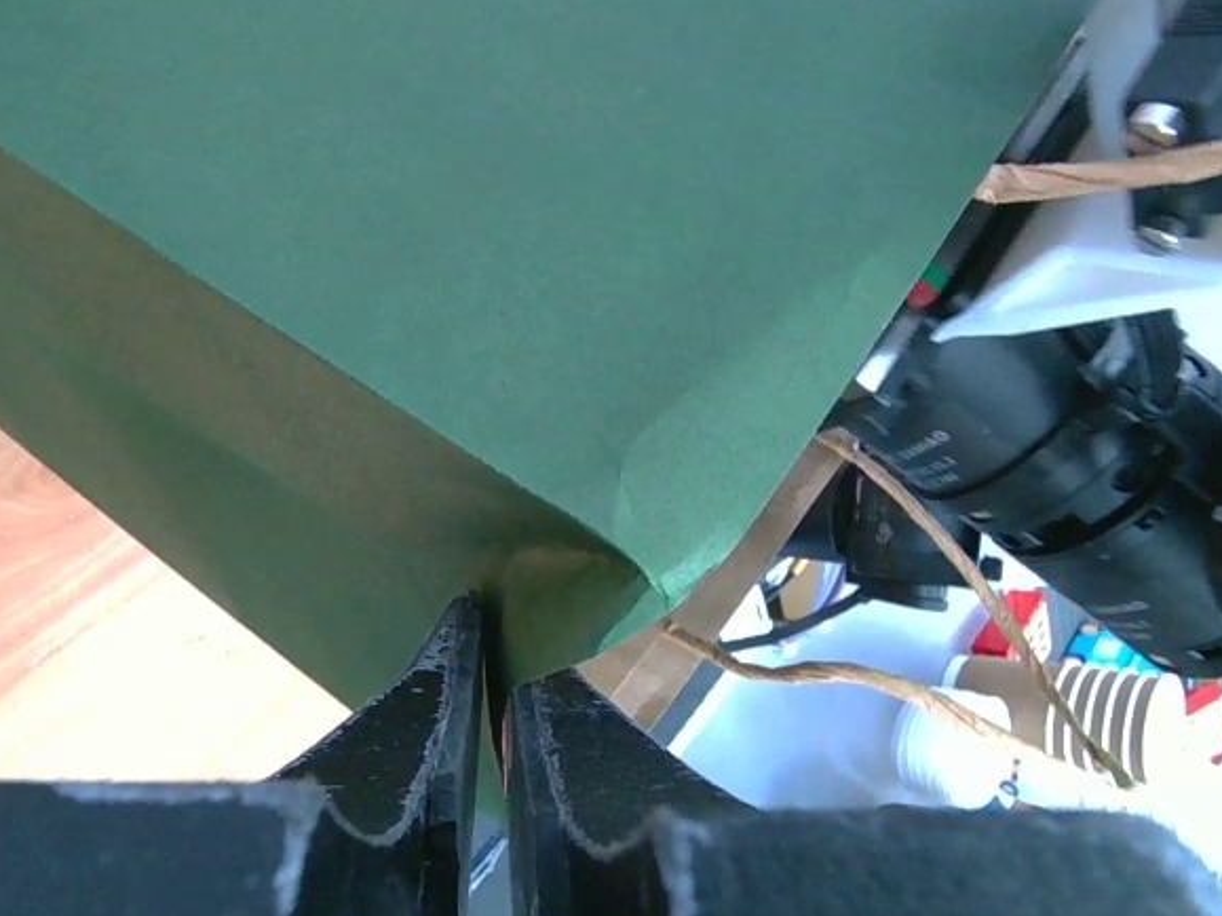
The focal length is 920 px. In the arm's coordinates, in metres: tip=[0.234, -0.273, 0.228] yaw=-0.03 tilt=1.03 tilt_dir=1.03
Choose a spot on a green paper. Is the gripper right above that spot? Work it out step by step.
Green paper: pixel (414, 277)
Where the gripper would land: (90, 529)
Gap right in the picture ~ -0.029 m (as if seen from straight overhead; perspective puts the point's pixel right of the landing spot)
Gap up in the picture ~ 0.047 m
Picture right, in the arm's axes = (cos(yaw), sin(yaw)) = (cos(-0.03), sin(-0.03)) = (1.000, -0.030)
Picture up, in the arm's axes = (-sin(yaw), cos(yaw)) = (0.030, 1.000)
Move = gap right * picture right + gap up * picture up = -0.029 * (1.000, -0.030) + 0.047 * (0.030, 1.000) = (-0.028, 0.048) m
Target = tip + move = (0.234, -0.273) + (-0.028, 0.048) = (0.206, -0.225) m
Length of the move = sqrt((-0.028)**2 + 0.048**2) = 0.056 m
Lined up (within 0.02 m)? 0.056 >= 0.02, so no
